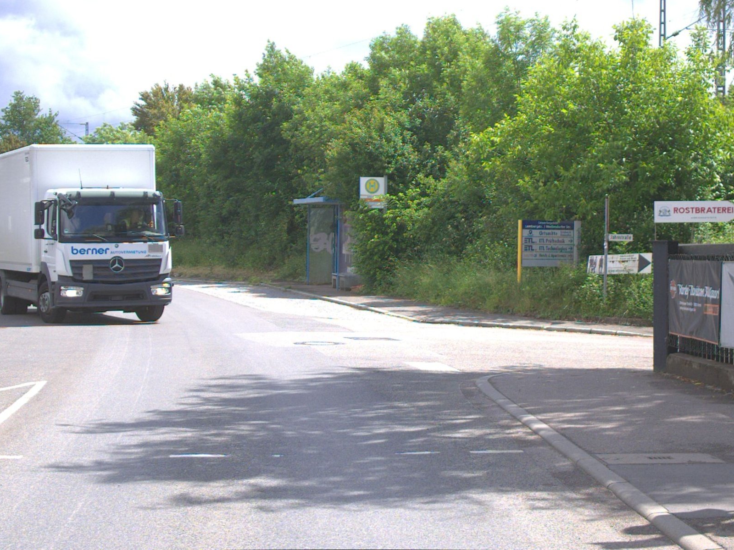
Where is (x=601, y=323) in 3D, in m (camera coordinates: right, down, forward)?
(4.90, 1.00, 33.02)

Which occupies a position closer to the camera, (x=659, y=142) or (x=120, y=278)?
(x=120, y=278)

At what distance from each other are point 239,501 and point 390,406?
5.14 meters

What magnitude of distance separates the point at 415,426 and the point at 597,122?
2408 cm

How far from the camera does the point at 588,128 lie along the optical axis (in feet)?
126

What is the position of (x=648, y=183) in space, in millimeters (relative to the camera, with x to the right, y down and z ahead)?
(6636, -2147, 37095)

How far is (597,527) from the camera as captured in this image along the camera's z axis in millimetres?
8319

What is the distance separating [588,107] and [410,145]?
10577 millimetres

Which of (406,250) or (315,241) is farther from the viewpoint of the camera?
(315,241)

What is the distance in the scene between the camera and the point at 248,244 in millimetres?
67331

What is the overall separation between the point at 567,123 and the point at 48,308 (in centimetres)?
1403

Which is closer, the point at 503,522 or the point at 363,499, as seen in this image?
the point at 503,522

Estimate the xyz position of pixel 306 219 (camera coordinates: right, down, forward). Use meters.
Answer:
(-2.41, -2.17, 62.18)

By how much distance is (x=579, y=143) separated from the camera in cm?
3625

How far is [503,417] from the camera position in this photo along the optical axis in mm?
13306

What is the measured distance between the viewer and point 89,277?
30.0 metres

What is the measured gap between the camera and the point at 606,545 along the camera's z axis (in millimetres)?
7888

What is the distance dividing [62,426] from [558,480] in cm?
465

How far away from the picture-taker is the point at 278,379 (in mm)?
17286

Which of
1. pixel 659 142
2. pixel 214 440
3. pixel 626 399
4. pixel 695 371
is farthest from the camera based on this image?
pixel 659 142

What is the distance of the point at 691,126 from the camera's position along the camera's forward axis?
3670 cm

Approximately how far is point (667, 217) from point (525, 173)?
611 cm

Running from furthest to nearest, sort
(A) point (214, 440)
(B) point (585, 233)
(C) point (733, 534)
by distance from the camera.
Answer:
(B) point (585, 233) → (A) point (214, 440) → (C) point (733, 534)
